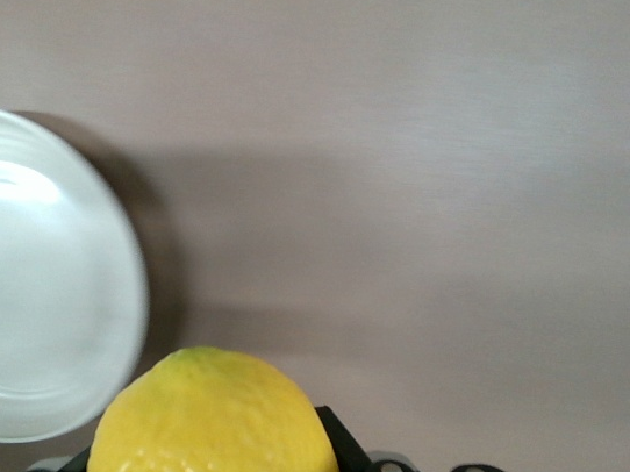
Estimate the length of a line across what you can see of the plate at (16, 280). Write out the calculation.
Actual span ≈ 19.3 cm
Opposite edges: (16, 115), (16, 441)
Span in pixels = 441 − 115 = 326 px
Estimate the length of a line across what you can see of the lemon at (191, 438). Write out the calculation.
Actual span ≈ 6.0 cm
Opposite edges: (94, 438), (327, 438)
Span in pixels = 327 − 94 = 233 px
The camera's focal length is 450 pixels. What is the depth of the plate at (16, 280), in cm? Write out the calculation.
Distance = focal length × actual span ÷ span in pixels = 450 × 19.3 ÷ 326 = 26.6 cm
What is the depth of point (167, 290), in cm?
26.6
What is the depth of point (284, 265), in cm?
25.4
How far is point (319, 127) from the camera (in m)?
0.23
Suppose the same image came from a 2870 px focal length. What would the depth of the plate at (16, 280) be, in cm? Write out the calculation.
Distance = focal length × actual span ÷ span in pixels = 2870 × 19.3 ÷ 326 = 169.9 cm
